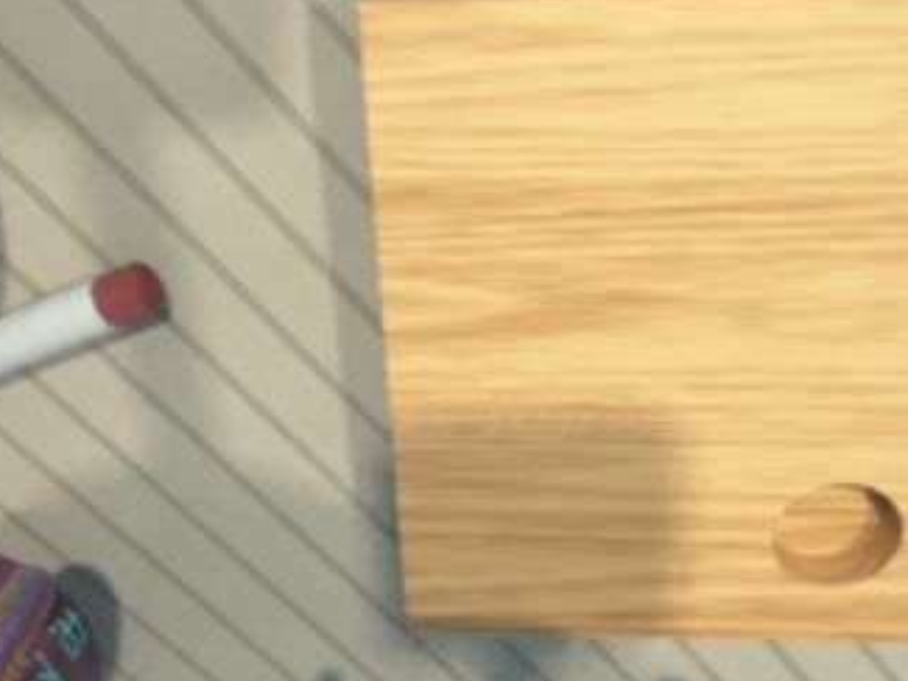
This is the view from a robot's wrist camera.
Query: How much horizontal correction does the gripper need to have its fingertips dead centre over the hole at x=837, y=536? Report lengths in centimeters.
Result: 7 cm
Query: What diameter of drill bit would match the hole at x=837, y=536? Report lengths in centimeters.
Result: 2 cm
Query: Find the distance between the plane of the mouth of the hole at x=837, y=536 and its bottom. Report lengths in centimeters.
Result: 1 cm
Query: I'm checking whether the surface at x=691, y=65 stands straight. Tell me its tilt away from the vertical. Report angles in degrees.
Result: 90°
